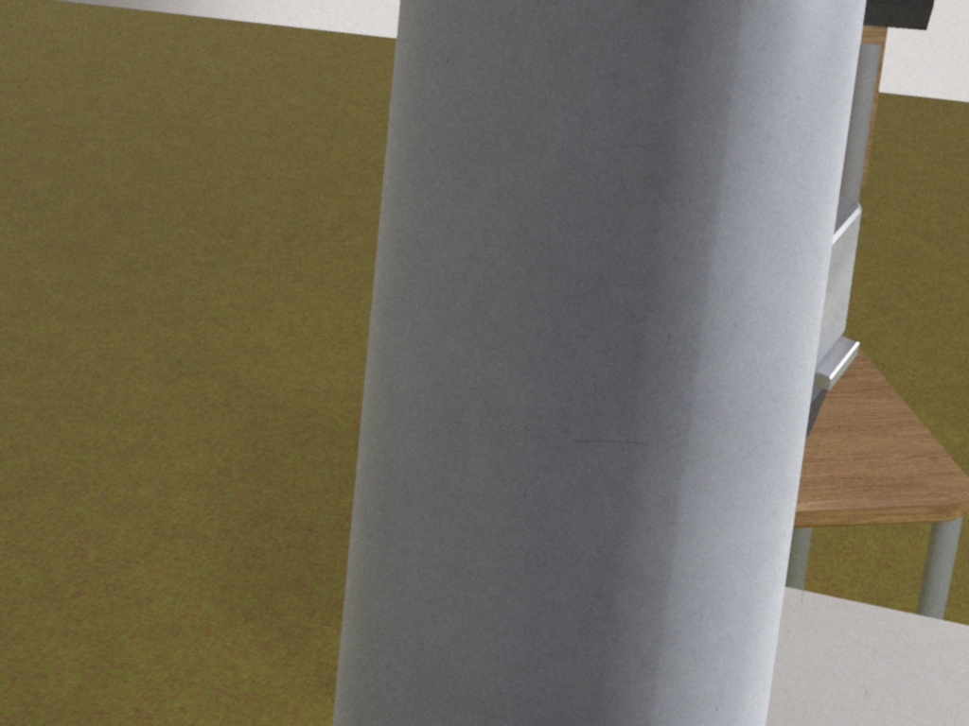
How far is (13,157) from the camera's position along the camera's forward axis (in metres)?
3.864

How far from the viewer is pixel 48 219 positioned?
3444mm

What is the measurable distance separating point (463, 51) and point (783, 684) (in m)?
0.551

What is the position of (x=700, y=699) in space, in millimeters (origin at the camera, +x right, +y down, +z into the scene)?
(38, 59, 258)

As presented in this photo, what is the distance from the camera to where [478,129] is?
0.802ft

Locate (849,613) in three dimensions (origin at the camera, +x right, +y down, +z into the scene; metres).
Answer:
(0.195, 0.134, 0.789)

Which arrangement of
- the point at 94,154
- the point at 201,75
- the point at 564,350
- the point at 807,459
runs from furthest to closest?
the point at 201,75, the point at 94,154, the point at 807,459, the point at 564,350

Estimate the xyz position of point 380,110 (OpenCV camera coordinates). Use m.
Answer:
(-0.307, -0.749, 4.376)

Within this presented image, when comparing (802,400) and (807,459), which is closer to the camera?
(802,400)

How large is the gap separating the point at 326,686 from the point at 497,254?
67.85 inches

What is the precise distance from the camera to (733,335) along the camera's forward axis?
0.246 meters

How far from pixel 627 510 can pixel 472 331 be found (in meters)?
0.040

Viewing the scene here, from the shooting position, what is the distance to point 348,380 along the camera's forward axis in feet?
8.905

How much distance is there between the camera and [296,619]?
2.030m

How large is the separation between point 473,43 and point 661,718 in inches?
4.68

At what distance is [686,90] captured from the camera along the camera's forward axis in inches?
9.28

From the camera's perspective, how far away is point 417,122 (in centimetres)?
25.5

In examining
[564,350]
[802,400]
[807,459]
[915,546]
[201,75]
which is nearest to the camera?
[564,350]

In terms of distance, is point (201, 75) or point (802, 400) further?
point (201, 75)

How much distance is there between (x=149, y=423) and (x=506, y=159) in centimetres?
237.6

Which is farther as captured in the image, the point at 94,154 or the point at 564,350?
the point at 94,154

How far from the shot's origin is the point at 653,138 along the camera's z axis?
0.236 metres

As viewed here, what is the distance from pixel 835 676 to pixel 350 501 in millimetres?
1629
